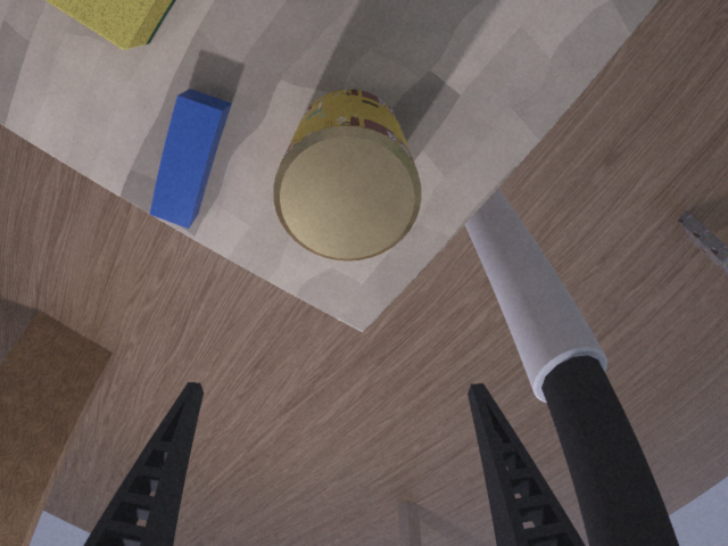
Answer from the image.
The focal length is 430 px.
Input: Roughly how far is the block at <188, 156> from the can at <347, 179> in the actual scene? Give it in meters. Number only.
Output: 0.143
Input: How far from the camera would you say the can at <347, 179> is? Give it in meters. Number only.
Output: 0.201
Input: If I'm looking through this camera, how far away is the spot at <356, 160>? Give it in meters. Number only.
Output: 0.196
Input: From the spot at <203, 101>, how far is the spot at <615, 290>? Give it in meters. Number only.
Output: 1.494
Input: From the spot at <356, 160>, how far is the spot at <11, 7>? Give it in meters. Number only.
Output: 0.320
Input: Give the range difference of the spot at <677, 74> relative to the spot at <203, 101>. Give it in meters. Number only.
Output: 0.663
Input: How much is the distance from the spot at <251, 342> to the spot at <677, 74>? Give it in meters. Number only.
Output: 1.623
Input: Camera-to-spot at <615, 290> range? Give it in meters. Number only.
Output: 1.352
